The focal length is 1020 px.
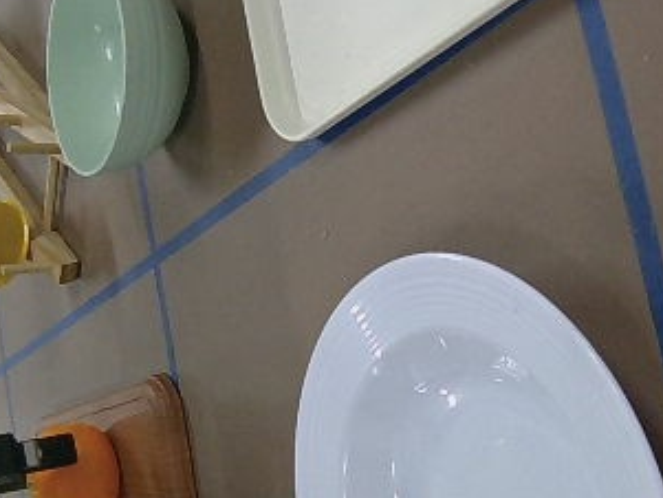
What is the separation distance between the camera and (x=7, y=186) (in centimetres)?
90.4

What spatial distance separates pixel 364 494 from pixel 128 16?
294 mm

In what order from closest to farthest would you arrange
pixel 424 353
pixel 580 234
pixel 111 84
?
1. pixel 580 234
2. pixel 424 353
3. pixel 111 84

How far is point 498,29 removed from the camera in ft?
1.310

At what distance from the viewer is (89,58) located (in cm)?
67.0

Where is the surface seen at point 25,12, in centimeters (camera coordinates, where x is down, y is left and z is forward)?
(-20.3, 26.3, 88.3)

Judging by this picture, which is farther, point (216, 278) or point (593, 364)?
point (216, 278)

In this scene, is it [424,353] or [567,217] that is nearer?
[567,217]

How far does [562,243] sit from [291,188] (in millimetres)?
192

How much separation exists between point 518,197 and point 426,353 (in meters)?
0.072

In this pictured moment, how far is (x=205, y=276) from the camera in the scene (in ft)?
2.038

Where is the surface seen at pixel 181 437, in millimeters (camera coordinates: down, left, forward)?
(122, 97, 653)

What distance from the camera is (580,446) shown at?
0.358 m

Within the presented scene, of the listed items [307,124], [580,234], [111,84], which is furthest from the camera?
[111,84]

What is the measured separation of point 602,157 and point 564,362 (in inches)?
3.01

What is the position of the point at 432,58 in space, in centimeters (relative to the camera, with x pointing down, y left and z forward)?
(-8.0, -4.3, 43.3)

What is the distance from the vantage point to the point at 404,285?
1.314 ft

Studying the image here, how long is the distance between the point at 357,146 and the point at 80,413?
408 mm

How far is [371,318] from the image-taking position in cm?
42.2

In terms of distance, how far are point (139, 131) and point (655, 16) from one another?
335mm

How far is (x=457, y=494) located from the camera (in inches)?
16.34

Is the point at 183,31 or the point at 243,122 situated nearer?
the point at 243,122

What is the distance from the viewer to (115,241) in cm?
74.1
